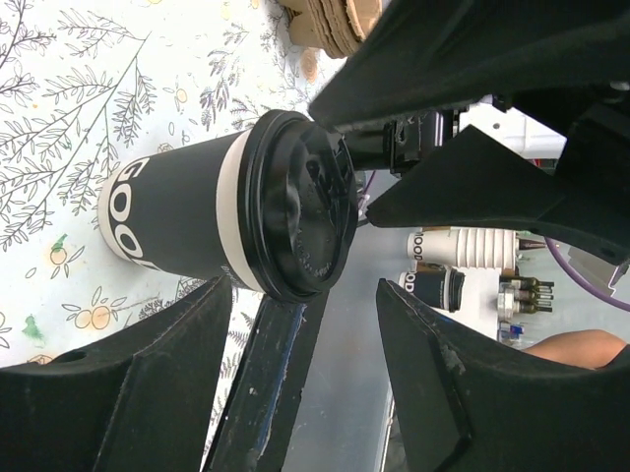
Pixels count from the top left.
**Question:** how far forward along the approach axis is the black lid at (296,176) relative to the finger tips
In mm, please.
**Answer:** Around 36 mm.

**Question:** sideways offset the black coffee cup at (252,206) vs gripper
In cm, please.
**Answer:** Left: 1.9 cm.

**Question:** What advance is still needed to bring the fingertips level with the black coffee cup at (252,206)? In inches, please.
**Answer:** Around 0.8 in.

